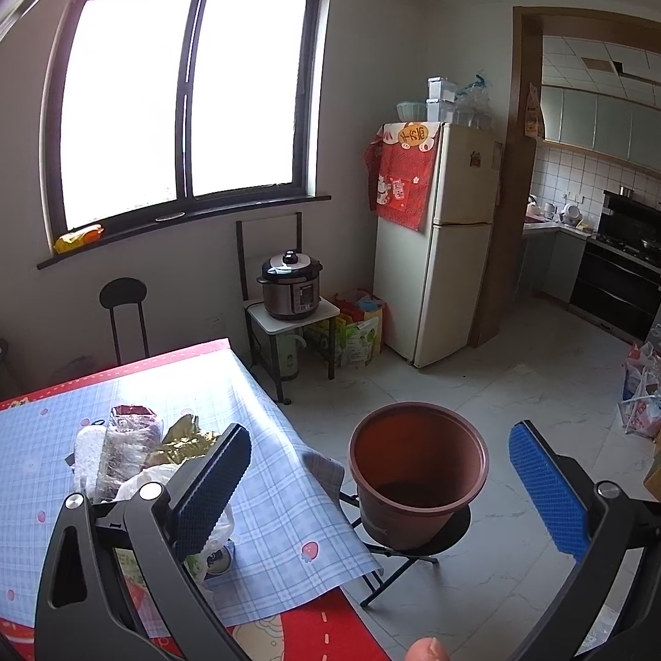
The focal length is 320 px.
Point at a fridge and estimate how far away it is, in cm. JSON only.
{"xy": [426, 272], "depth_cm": 158.1}
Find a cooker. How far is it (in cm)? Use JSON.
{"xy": [288, 279], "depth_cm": 130.7}
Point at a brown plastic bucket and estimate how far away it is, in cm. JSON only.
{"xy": [418, 459], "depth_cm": 67.5}
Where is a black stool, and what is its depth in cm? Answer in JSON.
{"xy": [457, 524], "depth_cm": 65.6}
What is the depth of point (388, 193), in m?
1.598
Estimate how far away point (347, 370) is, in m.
1.834
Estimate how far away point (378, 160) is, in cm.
158.5
